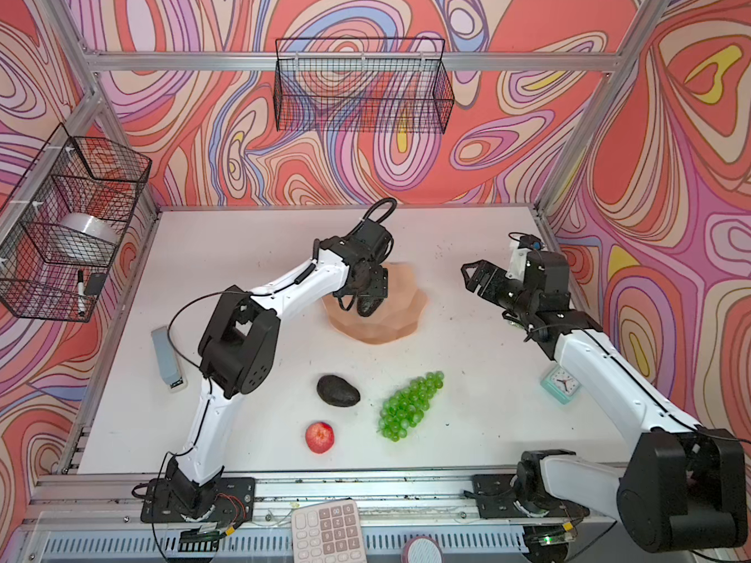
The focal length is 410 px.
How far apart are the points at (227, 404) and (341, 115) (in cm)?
76.2
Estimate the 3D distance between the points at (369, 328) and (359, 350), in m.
0.056
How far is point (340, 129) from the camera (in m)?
1.096
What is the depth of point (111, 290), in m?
1.054
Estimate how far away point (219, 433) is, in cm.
60.6
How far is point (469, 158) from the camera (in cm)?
116.1
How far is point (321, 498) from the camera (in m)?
0.763
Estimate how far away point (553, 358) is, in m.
0.611
